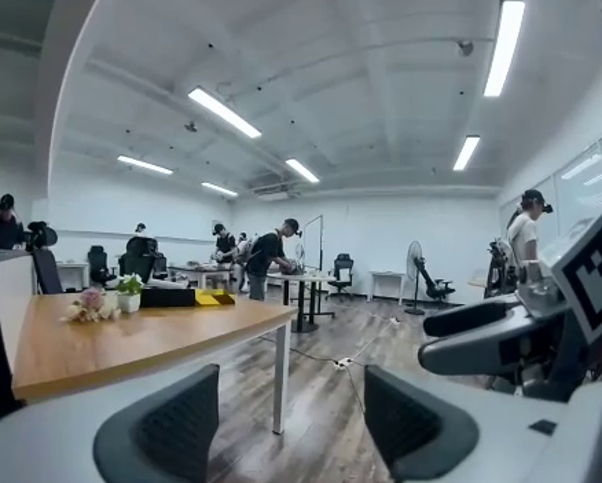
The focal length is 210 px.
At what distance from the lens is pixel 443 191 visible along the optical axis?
459.9 cm

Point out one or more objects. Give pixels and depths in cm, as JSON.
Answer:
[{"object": "box", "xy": [168, 296], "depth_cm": 77.2}]

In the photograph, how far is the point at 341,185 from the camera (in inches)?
222.75

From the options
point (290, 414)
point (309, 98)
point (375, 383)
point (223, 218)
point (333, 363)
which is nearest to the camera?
point (375, 383)

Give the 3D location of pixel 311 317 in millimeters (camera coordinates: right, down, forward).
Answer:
(161, 1128, 2962)

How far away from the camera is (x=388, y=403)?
6.1 centimetres

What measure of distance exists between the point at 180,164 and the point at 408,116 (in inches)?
208.86

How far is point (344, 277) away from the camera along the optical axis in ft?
16.470

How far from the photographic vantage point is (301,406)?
111.4 centimetres

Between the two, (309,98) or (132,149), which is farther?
(132,149)

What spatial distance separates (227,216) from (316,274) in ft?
15.453

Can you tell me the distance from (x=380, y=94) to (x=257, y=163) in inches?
132.63

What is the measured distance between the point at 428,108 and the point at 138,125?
537.3 cm

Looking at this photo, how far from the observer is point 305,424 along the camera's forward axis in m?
0.943

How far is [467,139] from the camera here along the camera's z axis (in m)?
2.540

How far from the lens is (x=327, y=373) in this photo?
5.117ft

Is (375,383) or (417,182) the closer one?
(375,383)

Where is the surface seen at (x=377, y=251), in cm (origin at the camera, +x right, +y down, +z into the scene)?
(192.0, 21.8, 508.6)
